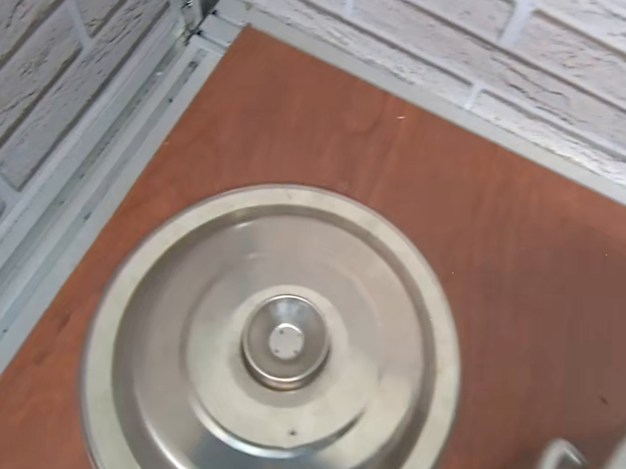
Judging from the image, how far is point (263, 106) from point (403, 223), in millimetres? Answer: 155 mm
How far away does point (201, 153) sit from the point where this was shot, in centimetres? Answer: 42.8 cm
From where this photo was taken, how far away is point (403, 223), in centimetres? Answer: 41.9 cm
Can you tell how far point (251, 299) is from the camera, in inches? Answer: 14.7 in
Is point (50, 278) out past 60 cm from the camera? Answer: no
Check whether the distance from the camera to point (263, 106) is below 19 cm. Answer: no
